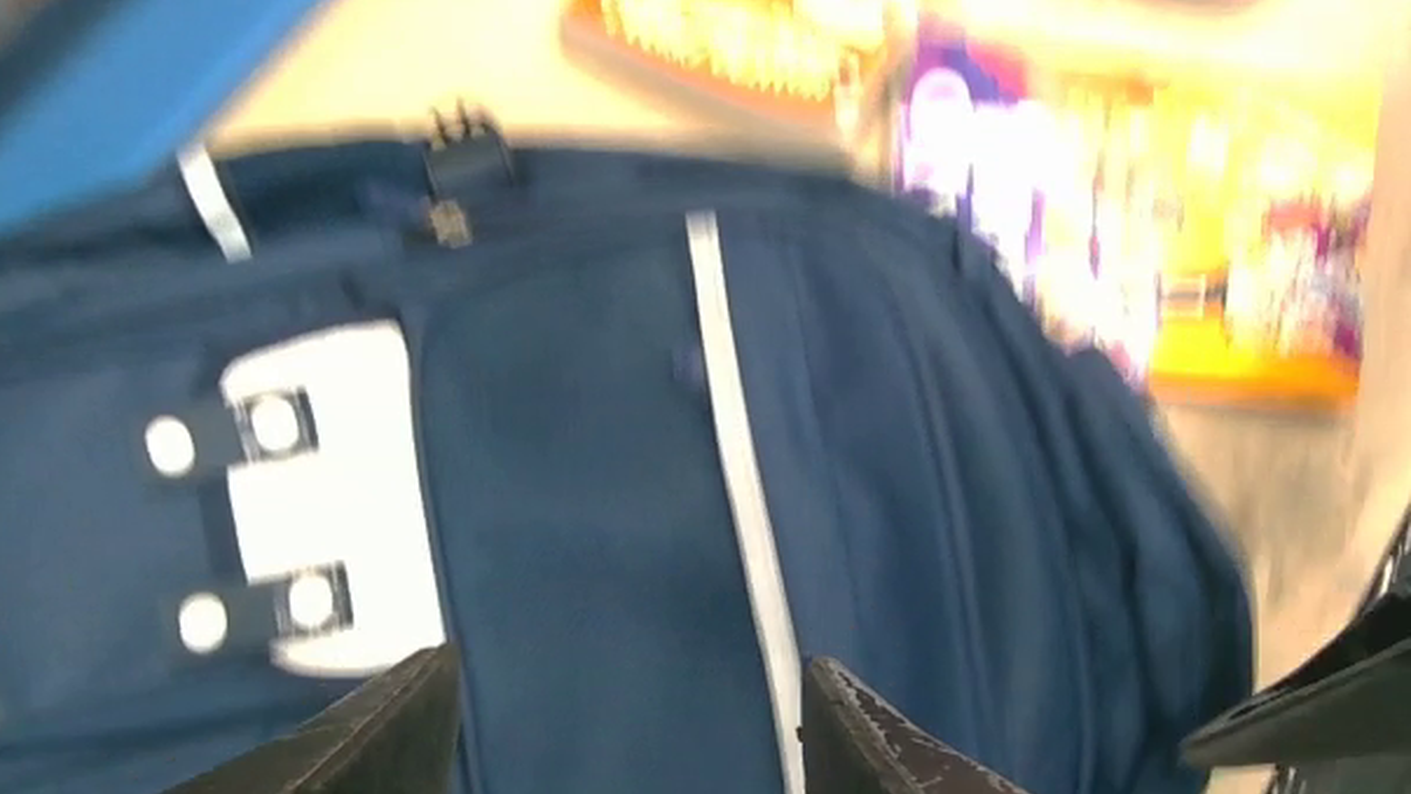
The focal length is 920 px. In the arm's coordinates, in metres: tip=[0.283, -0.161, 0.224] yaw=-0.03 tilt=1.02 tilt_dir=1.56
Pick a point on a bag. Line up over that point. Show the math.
Bag: pixel (593, 542)
Where the gripper would land: (656, 682)
Offset right in the image ≈ -0.019 m
Offset up in the image ≈ 0.041 m
Image right, in the arm's axes = (cos(yaw), sin(yaw)) = (cos(-0.03), sin(-0.03)) = (1.000, -0.030)
Image up, in the arm's axes = (-sin(yaw), cos(yaw)) = (0.030, 1.000)
Move = offset right × image right + offset up × image up = -0.019 × (1.000, -0.030) + 0.041 × (0.030, 1.000) = (-0.018, 0.042) m
Target = tip + move = (0.283, -0.161) + (-0.018, 0.042) = (0.265, -0.119) m
Distance to move = √((-0.018)² + 0.042²) = 0.046 m
Lined up already (within 0.02 m)? 0.046 ≥ 0.02, so no
